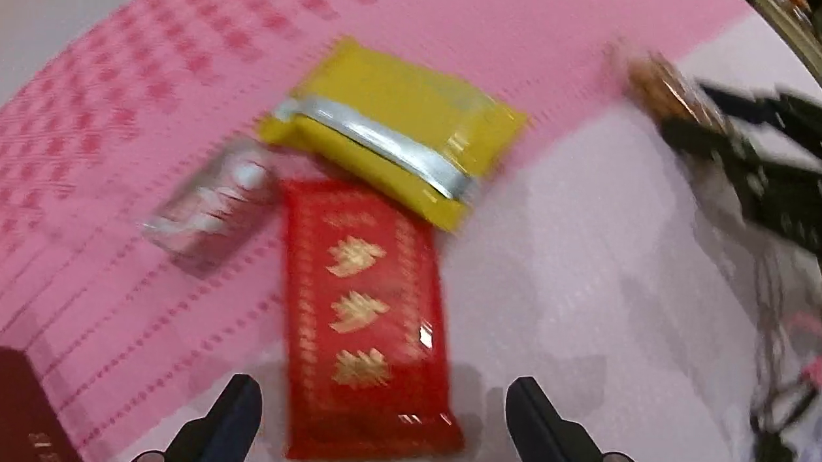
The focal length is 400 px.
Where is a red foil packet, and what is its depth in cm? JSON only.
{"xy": [364, 292], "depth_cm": 12.7}
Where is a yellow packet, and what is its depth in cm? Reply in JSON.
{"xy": [411, 130], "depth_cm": 13.3}
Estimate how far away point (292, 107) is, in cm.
14.3
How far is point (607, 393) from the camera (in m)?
0.128
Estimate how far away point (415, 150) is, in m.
0.130
